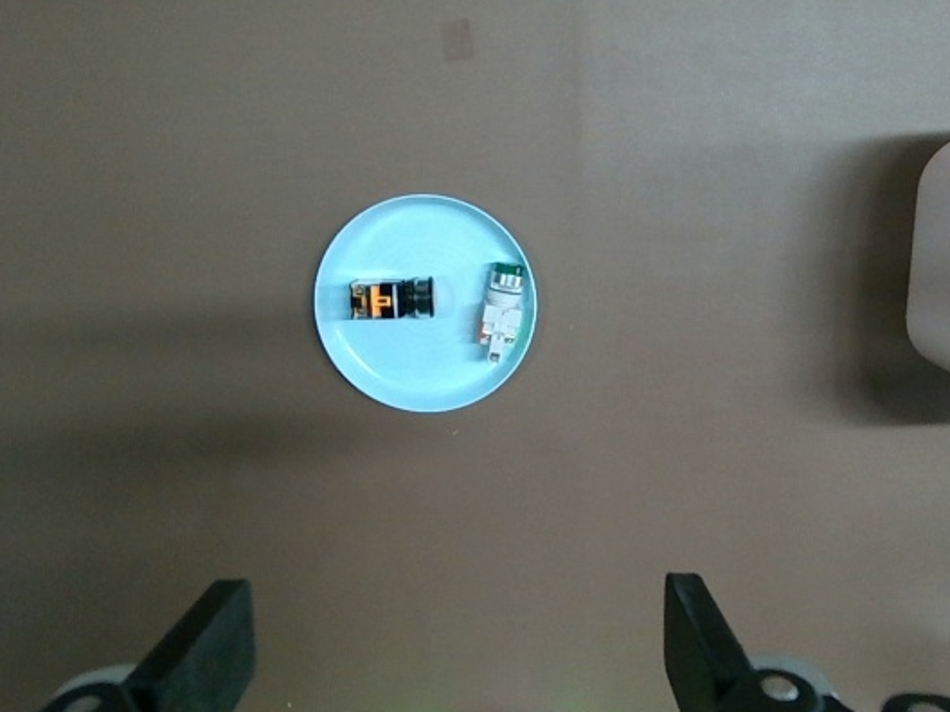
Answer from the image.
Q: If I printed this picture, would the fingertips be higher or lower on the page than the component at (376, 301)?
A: Lower
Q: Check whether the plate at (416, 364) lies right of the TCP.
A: No
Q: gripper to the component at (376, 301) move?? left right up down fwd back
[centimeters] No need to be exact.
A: 10 centimetres to the left, 5 centimetres up, 40 centimetres forward
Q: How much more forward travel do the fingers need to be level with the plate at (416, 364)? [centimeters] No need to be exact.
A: 44 centimetres
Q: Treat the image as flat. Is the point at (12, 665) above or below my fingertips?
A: Below
